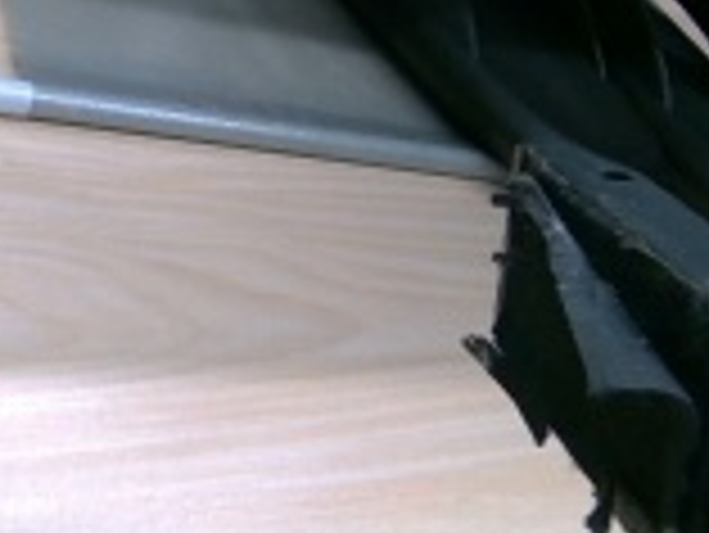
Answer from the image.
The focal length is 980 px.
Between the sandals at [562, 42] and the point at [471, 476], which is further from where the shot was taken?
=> Probably the sandals at [562, 42].
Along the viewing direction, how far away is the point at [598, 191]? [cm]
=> The camera is 9.7 cm from the point at [598, 191].
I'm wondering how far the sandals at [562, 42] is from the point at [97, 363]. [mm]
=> Roughly 290 mm in a straight line.
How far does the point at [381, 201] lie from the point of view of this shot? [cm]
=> Approximately 35.8 cm.
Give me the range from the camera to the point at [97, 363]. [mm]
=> Close to 242 mm.
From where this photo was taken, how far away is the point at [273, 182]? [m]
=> The camera is 0.332 m from the point at [273, 182].
